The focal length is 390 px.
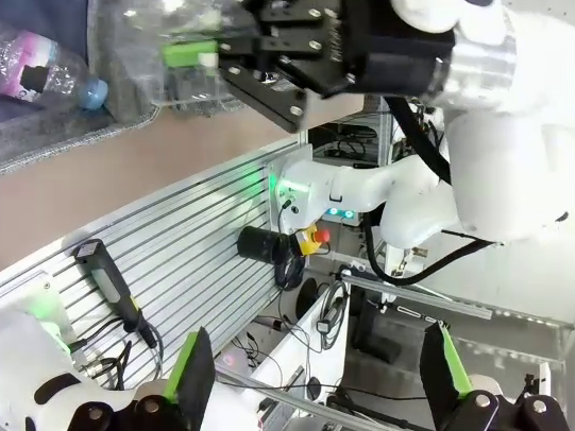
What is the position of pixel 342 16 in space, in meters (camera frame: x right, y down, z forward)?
(0.034, -0.126, 0.221)

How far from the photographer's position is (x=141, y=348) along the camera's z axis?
684 mm

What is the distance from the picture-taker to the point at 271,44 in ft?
0.74

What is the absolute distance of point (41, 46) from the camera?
264 mm

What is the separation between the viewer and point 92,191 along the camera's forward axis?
1.324 feet

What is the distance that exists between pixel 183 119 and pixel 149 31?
1.012 feet

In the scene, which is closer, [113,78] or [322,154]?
[113,78]

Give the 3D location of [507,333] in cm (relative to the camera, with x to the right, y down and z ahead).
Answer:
(225.5, 118.7, 337.7)

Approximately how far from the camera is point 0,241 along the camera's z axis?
1.009 ft

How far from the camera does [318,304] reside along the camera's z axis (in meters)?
1.15

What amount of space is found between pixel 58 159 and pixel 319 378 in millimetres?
1221

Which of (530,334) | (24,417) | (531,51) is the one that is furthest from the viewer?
(530,334)

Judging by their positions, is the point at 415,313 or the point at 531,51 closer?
the point at 531,51

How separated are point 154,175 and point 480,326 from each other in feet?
12.68

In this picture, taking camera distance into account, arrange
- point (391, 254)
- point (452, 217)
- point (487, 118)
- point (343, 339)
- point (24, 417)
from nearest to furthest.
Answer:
point (487, 118), point (24, 417), point (452, 217), point (343, 339), point (391, 254)

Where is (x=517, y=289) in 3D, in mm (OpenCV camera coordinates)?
(2433, 754, 3540)

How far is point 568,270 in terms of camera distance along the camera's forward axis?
3159 millimetres

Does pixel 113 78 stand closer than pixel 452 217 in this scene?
Yes

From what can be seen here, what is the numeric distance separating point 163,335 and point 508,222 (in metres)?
0.68

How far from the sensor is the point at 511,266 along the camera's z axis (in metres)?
3.48

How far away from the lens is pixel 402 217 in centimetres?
83.3

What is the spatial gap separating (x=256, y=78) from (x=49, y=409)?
35.9cm

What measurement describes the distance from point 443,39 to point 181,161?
1.314 ft
